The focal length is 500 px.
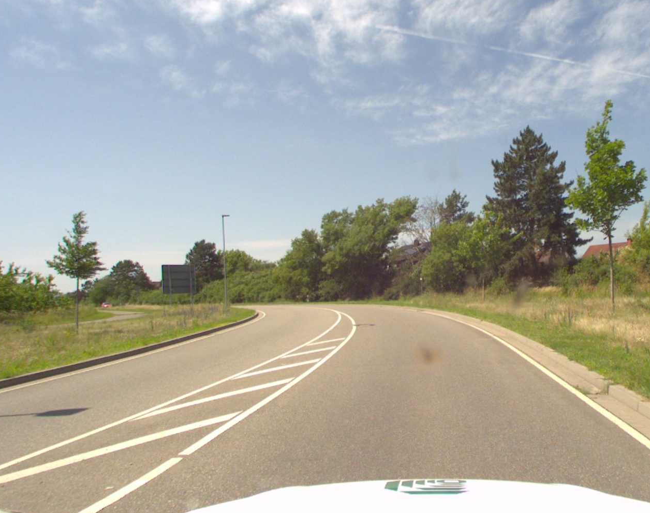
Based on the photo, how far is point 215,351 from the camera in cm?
1400

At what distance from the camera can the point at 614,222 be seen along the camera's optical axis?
16.1 metres

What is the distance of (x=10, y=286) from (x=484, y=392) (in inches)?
1654

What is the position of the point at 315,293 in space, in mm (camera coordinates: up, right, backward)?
(-4616, -598, -64313)

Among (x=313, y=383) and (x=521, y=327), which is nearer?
(x=313, y=383)

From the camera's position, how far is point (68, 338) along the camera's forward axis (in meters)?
15.8

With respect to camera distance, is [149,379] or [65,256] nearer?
[149,379]

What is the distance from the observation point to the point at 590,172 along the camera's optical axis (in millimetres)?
16365

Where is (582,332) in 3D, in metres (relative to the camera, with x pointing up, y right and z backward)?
(-1.93, 6.75, -12.00)

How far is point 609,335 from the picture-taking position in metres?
10.9

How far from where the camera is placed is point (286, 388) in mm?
7905

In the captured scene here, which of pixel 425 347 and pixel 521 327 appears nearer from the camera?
pixel 425 347

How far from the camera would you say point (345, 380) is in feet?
26.9

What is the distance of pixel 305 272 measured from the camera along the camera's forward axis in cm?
6674

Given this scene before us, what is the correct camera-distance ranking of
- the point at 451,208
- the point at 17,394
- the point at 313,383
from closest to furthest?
the point at 313,383 → the point at 17,394 → the point at 451,208

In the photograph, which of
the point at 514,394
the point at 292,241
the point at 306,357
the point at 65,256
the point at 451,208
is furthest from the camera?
the point at 292,241

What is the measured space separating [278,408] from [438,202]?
48.2 meters

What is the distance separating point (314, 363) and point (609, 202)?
12.3 metres

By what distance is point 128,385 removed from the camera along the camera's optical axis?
31.5 ft

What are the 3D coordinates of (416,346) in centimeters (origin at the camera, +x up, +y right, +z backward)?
(-222, 236, -1222)

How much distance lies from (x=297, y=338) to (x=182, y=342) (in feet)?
13.5

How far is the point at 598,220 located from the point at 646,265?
19788 mm

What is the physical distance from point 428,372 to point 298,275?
192ft
